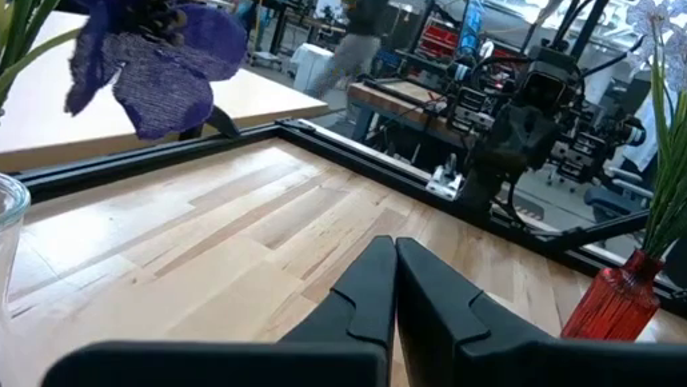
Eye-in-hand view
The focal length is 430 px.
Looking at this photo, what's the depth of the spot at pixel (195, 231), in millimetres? 431 mm.
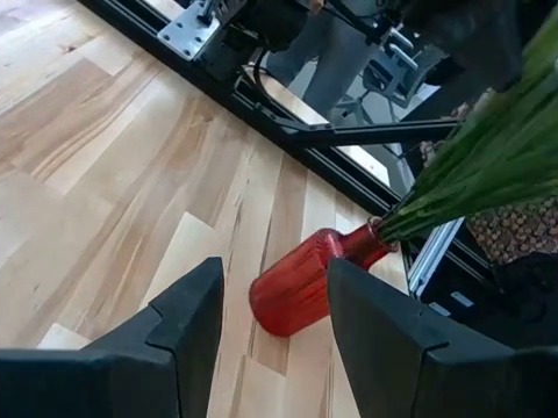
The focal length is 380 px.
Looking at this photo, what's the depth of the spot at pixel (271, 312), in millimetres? 313 mm.
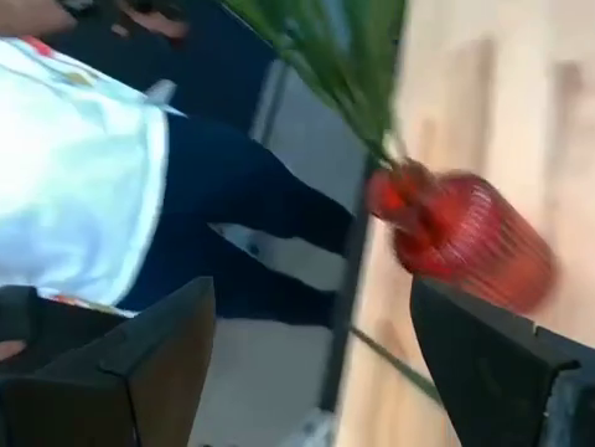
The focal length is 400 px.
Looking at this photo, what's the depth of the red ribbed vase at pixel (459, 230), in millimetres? 184 mm.
